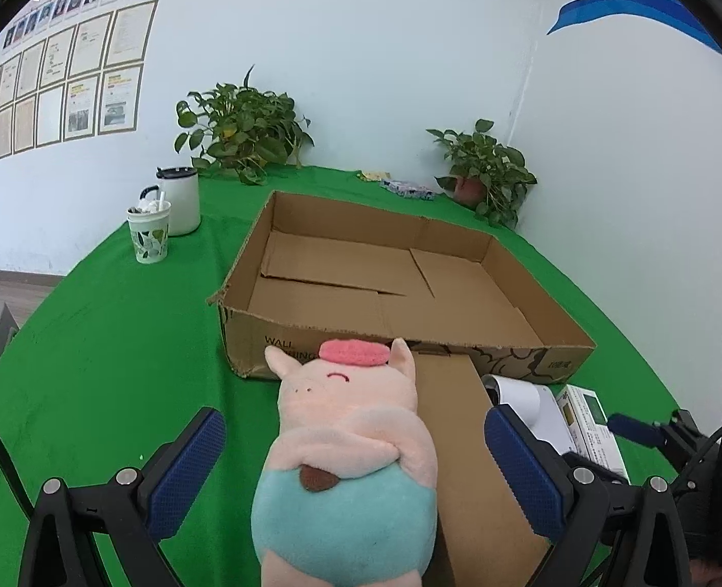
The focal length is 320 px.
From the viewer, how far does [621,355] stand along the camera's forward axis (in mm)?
428

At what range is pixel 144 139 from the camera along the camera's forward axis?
981 millimetres

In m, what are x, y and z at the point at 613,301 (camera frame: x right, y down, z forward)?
(0.725, 0.007, 0.687)

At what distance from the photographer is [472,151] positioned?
3.539 feet

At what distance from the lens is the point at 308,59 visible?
0.967m

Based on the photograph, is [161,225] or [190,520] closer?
[190,520]

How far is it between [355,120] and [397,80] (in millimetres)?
252

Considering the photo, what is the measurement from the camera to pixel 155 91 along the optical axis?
88.3 cm

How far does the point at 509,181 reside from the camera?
107.5cm

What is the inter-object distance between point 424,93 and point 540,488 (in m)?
1.393

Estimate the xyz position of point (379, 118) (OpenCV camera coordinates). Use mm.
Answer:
(79, -721, 1150)

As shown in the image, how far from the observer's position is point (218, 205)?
1.875 feet

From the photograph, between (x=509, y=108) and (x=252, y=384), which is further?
(x=509, y=108)

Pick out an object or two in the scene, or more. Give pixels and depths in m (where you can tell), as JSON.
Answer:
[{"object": "cardboard tray", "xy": [403, 288]}, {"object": "plush pig", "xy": [347, 473], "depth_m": 0.112}, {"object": "patterned paper cup", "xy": [149, 235], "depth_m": 0.340}, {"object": "white lidded jug", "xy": [179, 200], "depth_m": 0.419}, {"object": "green tablecloth", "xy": [97, 370]}]

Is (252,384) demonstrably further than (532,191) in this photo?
No

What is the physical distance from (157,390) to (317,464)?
161 mm

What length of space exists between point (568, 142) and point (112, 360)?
129.0cm

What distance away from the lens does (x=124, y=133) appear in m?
0.933
